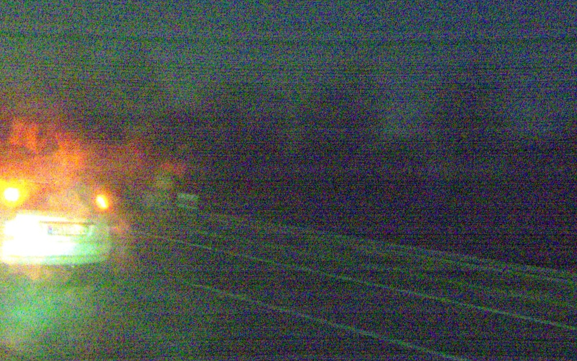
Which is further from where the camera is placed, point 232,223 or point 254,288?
point 232,223

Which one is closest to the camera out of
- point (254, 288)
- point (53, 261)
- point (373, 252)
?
point (53, 261)

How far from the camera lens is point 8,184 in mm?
6785

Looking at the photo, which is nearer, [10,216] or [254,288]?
[10,216]

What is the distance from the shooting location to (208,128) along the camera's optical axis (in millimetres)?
28599

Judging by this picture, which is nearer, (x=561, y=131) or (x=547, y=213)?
(x=561, y=131)

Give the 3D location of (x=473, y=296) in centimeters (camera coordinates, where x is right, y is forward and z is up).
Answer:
(408, 999, -244)

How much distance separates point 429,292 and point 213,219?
1048 cm

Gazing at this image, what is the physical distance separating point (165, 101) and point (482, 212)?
23054 millimetres

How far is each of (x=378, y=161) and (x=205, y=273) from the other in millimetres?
17134

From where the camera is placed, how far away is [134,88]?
34.5 meters

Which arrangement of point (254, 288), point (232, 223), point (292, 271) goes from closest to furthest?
1. point (254, 288)
2. point (292, 271)
3. point (232, 223)

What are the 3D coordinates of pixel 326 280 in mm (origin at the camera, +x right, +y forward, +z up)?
(790, 9904, -2014)

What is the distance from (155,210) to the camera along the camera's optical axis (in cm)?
2108

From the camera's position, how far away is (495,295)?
1074 cm

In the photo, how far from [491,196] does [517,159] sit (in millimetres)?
2518

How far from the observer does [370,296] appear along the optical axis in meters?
8.72

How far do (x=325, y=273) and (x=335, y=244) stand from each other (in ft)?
20.2

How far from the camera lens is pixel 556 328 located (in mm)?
7463

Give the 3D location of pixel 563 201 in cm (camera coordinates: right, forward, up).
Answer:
(1068, 1739, -75)

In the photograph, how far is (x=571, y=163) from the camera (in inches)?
668

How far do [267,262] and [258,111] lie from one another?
19.0 m

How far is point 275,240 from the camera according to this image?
1694 centimetres
